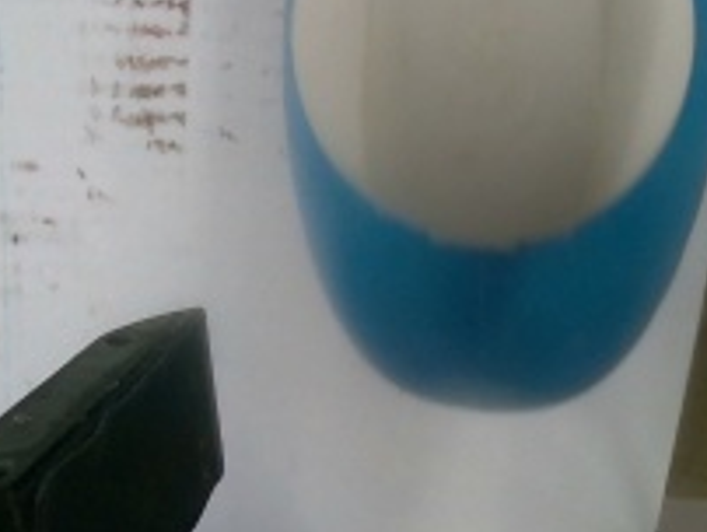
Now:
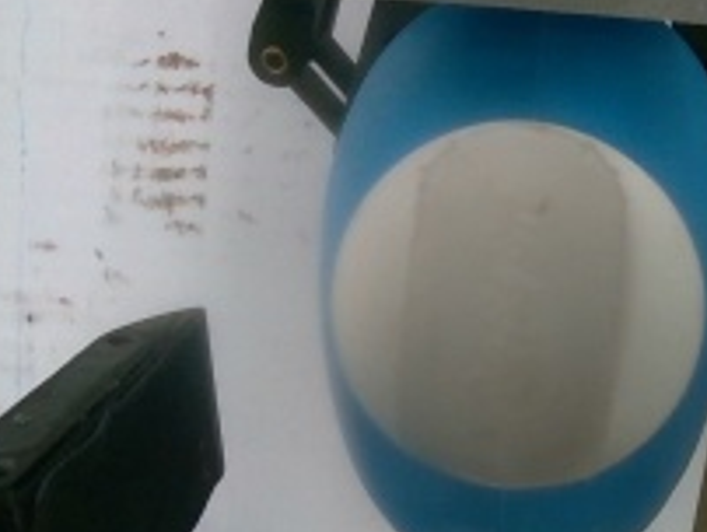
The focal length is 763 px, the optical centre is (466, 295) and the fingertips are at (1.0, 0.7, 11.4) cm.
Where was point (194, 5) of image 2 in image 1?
out of view
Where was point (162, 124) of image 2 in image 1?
[140, 40]
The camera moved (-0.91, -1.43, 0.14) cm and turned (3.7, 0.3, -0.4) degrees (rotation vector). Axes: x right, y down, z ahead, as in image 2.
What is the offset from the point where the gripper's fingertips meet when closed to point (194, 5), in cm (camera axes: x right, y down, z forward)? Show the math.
In image 1: out of view, so can't triangulate
Depth ≈ 29.9 cm
Right of the camera = (x − centre x) × depth / focal length = (194 − 466) × 29.9 / 763 = -10.7 cm
Down from the camera = (y − centre y) × depth / focal length = (5 − 295) × 29.9 / 763 = -11.4 cm
Offset = (right, down, depth) − fingertips = (-10.7, -11.4, 29.9) − (1.0, 0.7, 11.4) = (-11.7, -12.1, 18.5) cm
Between the fingers? no
